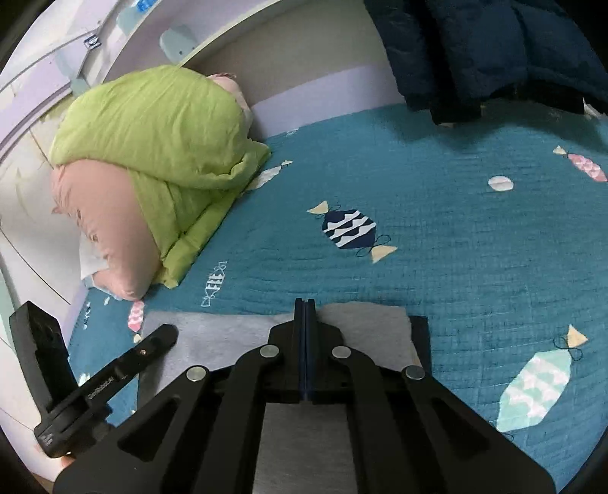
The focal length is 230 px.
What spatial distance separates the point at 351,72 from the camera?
510 millimetres

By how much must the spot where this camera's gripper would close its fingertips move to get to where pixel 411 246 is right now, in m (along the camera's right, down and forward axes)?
(0.131, -0.036, 0.141)

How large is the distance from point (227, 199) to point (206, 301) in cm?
25.5

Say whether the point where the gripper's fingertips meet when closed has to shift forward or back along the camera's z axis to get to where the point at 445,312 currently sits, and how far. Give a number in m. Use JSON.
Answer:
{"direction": "forward", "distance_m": 0.073}

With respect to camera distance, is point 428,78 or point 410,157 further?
point 410,157

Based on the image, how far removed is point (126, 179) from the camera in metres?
0.343

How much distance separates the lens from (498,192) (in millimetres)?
245

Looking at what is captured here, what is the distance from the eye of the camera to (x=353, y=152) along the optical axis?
461mm

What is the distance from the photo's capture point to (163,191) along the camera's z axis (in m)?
0.388

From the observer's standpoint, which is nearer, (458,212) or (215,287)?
(458,212)

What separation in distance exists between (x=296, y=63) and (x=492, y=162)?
57.0 cm

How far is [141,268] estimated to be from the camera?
403 mm

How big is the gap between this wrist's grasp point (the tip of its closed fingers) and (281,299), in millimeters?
191

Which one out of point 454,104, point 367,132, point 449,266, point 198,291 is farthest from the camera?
point 367,132

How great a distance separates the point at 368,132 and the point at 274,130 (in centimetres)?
36.6

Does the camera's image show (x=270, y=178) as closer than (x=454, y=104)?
No

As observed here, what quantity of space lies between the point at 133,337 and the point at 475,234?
2.205 feet

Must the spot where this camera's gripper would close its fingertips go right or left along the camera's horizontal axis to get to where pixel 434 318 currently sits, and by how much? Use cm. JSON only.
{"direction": "right", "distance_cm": 13.1}

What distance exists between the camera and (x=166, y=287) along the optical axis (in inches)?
18.33

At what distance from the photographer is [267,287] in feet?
1.115

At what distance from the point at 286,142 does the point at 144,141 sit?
1.372 ft

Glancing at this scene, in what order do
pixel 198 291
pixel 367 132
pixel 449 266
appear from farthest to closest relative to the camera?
1. pixel 367 132
2. pixel 198 291
3. pixel 449 266

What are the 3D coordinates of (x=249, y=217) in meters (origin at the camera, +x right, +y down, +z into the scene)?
(-0.116, -0.061, 0.481)

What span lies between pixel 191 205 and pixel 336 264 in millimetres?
333

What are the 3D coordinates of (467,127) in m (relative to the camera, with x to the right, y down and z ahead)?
(0.337, -0.248, 0.351)

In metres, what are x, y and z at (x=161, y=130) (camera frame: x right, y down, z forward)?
(-0.275, -0.223, 0.349)

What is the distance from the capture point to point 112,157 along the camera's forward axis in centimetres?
31.7
